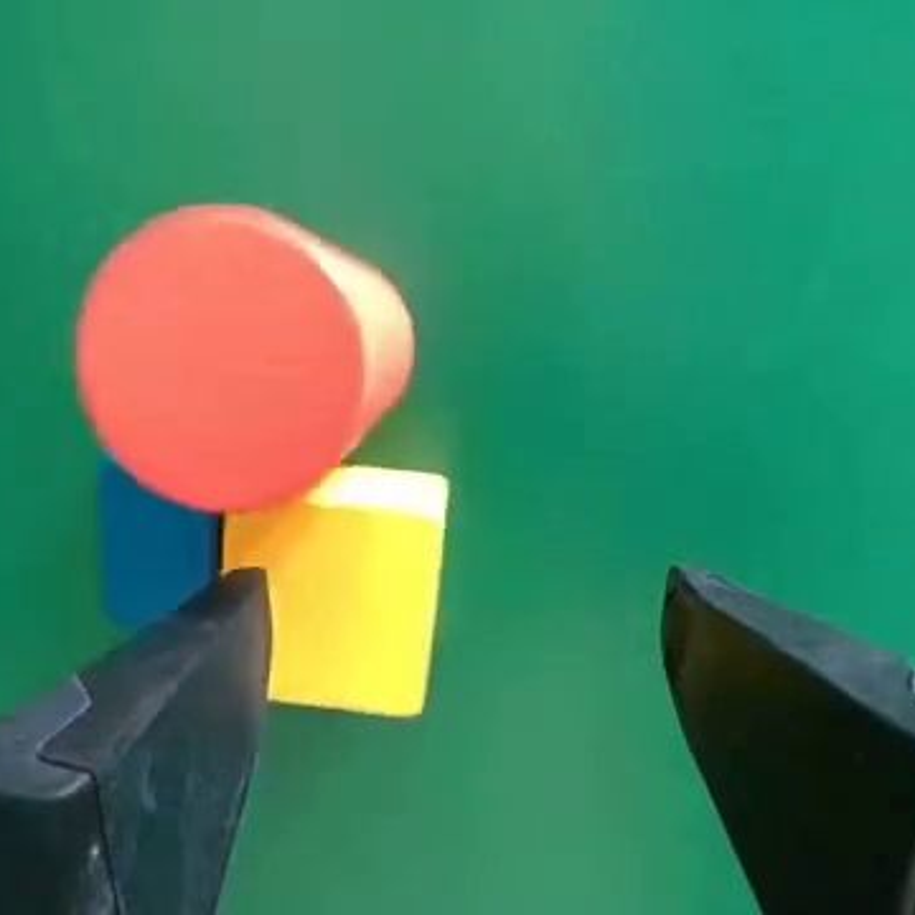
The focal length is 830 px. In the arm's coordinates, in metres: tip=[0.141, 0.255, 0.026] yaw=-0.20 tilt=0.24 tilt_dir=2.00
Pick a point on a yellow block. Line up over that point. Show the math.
Yellow block: at (344, 545)
Where the gripper would land: (489, 539)
Offset right in the picture ~ -0.018 m
Offset up in the picture ~ 0.007 m
Picture right, in the arm's axes = (cos(yaw), sin(yaw)) = (cos(-0.20), sin(-0.20)) = (0.980, -0.199)
Picture up, in the arm's axes = (-sin(yaw), cos(yaw)) = (0.199, 0.980)
Move = offset right * picture right + offset up * picture up = -0.018 * (0.980, -0.199) + 0.007 * (0.199, 0.980) = (-0.016, 0.010) m
New position = tip + move = (0.141, 0.255) + (-0.016, 0.010) = (0.125, 0.265) m
Length of the move = sqrt((-0.016)**2 + 0.010**2) = 0.019 m
Lined up before moving (within 0.02 m)? 0.019 < 0.02, so yes
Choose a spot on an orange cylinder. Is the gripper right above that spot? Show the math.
Orange cylinder: at (242, 331)
Where the gripper would land: (489, 539)
Offset right in the picture ~ -0.021 m
Offset up in the picture ~ 0.035 m
Picture right, in the arm's axes = (cos(yaw), sin(yaw)) = (cos(-0.20), sin(-0.20)) = (0.980, -0.199)
Picture up, in the arm's axes = (-sin(yaw), cos(yaw)) = (0.199, 0.980)
Move = offset right * picture right + offset up * picture up = -0.021 * (0.980, -0.199) + 0.035 * (0.199, 0.980) = (-0.014, 0.038) m
New position = tip + move = (0.141, 0.255) + (-0.014, 0.038) = (0.127, 0.293) m
Length of the move = sqrt((-0.014)**2 + 0.038**2) = 0.040 m
Lined up (within 0.02 m)? 0.040 >= 0.02, so no
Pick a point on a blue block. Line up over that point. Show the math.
Blue block: at (158, 535)
Where the gripper would land: (489, 539)
Offset right in the picture ~ -0.055 m
Offset up in the picture ~ 0.001 m
Picture right, in the arm's axes = (cos(yaw), sin(yaw)) = (cos(-0.20), sin(-0.20)) = (0.980, -0.199)
Picture up, in the arm's axes = (-sin(yaw), cos(yaw)) = (0.199, 0.980)
Move = offset right * picture right + offset up * picture up = -0.055 * (0.980, -0.199) + 0.001 * (0.199, 0.980) = (-0.054, 0.012) m
New position = tip + move = (0.141, 0.255) + (-0.054, 0.012) = (0.087, 0.267) m
Length of the move = sqrt((-0.054)**2 + 0.012**2) = 0.055 m
Lined up before moving (within 0.02 m)? 0.055 >= 0.02, so no
